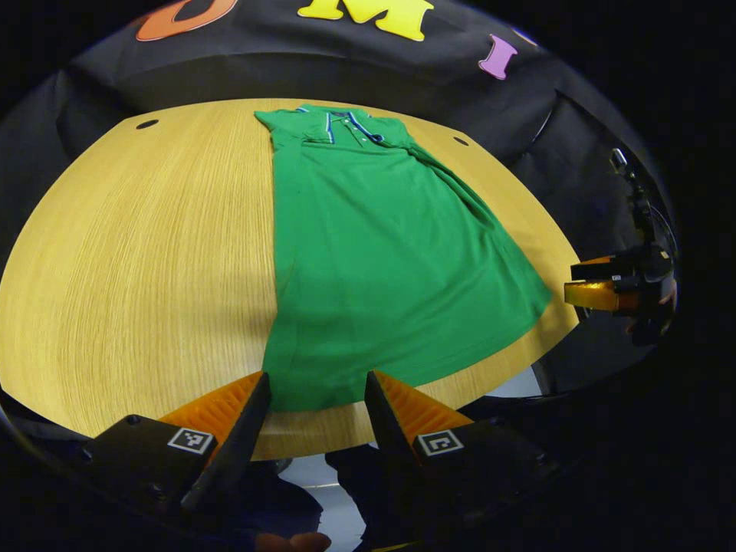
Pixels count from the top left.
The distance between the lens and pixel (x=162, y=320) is 13.0 cm.
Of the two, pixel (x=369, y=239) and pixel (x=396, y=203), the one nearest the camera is pixel (x=369, y=239).
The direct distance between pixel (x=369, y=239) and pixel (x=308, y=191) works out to 9.3 cm.
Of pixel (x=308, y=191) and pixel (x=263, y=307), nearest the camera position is pixel (x=263, y=307).
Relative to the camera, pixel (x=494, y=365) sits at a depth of 19.9 cm.
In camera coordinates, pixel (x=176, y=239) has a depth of 16.8 cm.
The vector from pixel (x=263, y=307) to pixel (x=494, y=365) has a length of 21.5 cm.
